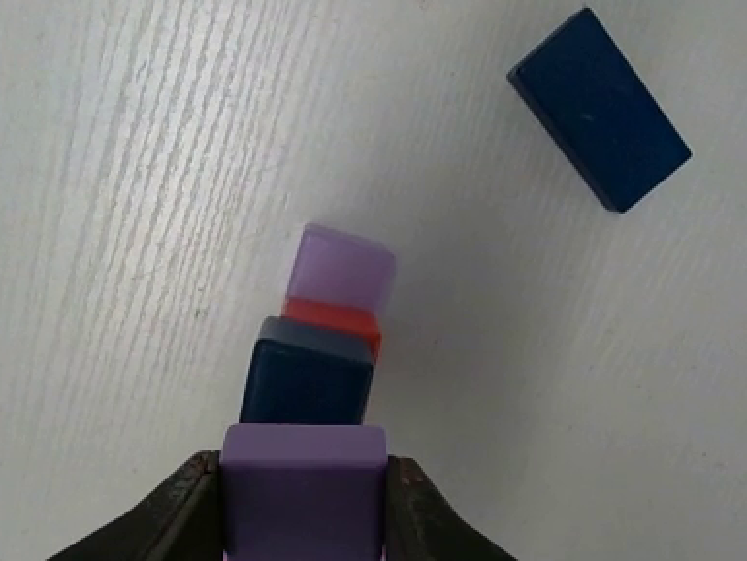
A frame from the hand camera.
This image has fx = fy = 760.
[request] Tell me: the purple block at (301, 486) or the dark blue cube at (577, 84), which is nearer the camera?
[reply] the purple block
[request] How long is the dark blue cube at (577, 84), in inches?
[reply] 2.3 in
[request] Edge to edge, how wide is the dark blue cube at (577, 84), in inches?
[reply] 1.2 in
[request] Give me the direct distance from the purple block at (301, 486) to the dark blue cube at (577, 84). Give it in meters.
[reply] 0.176 m
